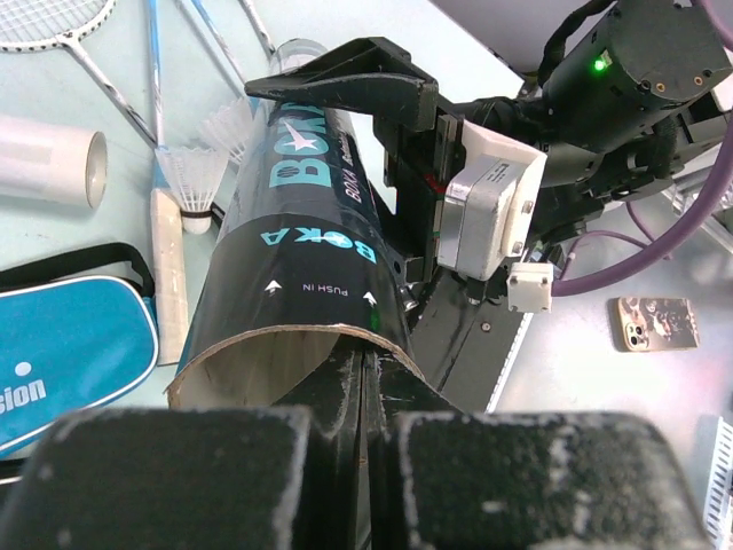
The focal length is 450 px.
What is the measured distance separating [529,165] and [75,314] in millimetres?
360

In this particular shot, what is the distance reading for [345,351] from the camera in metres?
0.113

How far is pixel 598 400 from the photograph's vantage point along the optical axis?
558 mm

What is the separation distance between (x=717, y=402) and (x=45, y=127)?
0.860 m

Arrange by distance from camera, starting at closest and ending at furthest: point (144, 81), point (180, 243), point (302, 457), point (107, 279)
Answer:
point (302, 457), point (107, 279), point (180, 243), point (144, 81)

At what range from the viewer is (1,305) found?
341 millimetres

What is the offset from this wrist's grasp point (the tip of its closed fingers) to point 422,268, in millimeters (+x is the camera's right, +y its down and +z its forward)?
(32, -23, 109)

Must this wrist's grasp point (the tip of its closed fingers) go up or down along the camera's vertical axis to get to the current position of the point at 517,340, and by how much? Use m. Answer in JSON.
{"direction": "down", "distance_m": 0.057}

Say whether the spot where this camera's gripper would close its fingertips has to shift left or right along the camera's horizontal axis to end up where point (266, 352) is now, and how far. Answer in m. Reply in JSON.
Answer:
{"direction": "left", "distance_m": 0.032}

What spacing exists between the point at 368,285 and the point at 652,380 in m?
0.623

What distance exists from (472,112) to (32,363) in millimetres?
366

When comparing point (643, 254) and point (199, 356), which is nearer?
point (199, 356)

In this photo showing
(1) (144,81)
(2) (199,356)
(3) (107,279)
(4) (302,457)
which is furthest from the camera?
(1) (144,81)

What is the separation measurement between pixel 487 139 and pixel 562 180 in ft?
0.333

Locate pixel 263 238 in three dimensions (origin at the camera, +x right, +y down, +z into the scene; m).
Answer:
(-0.032, -0.012, 0.135)

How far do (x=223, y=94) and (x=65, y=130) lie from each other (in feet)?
0.553

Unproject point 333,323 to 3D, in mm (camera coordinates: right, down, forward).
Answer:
(-9, 11, 106)

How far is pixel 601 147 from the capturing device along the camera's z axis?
9.42 inches

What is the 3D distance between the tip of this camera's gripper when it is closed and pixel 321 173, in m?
0.064

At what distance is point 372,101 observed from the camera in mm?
223

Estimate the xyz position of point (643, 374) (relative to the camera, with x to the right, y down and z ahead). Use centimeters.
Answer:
(36.6, 12.8, 59.5)

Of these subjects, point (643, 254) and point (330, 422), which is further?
point (643, 254)

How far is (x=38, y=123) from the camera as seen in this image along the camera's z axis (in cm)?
35.6

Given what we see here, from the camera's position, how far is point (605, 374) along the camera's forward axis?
1.877ft

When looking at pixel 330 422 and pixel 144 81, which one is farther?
pixel 144 81

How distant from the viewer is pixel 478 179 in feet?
0.588

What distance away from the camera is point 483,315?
20.70 inches
